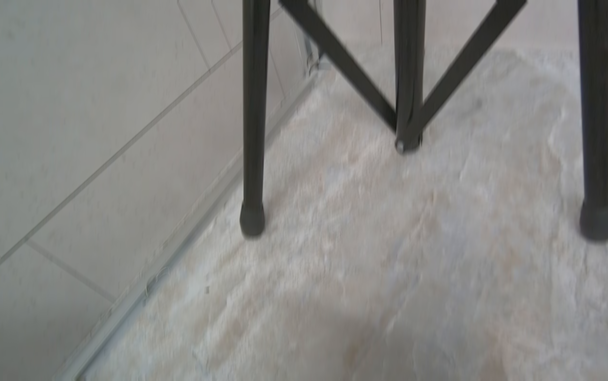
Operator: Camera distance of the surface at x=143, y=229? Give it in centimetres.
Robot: 31.8
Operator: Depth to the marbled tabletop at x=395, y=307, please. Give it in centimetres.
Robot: 18.3
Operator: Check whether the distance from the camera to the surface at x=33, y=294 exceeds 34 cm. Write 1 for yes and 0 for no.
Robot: 0
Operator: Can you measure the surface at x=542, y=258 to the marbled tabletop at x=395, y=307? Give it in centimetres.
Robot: 9.4
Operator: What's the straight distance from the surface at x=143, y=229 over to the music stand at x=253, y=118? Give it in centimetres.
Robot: 18.3
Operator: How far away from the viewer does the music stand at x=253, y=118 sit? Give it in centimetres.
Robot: 19.8
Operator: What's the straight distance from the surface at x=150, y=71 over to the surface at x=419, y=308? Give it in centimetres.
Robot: 28.1
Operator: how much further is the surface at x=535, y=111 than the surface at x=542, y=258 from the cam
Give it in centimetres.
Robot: 8.2
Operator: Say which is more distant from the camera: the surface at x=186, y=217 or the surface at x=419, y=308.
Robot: surface at x=186, y=217
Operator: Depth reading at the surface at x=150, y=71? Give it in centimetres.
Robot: 30.4
